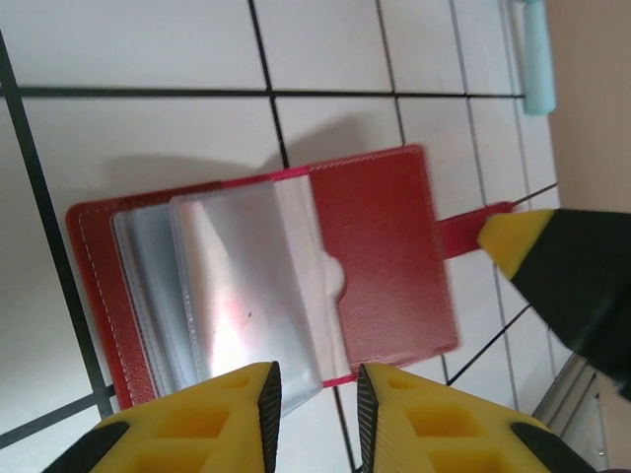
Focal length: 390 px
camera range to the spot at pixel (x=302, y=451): 18.3 cm.
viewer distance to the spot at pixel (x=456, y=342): 19.8 cm.
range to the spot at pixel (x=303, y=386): 17.3 cm.
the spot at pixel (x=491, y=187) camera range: 33.4 cm.
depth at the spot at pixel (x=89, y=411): 12.7 cm.
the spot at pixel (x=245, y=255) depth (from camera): 15.4 cm.
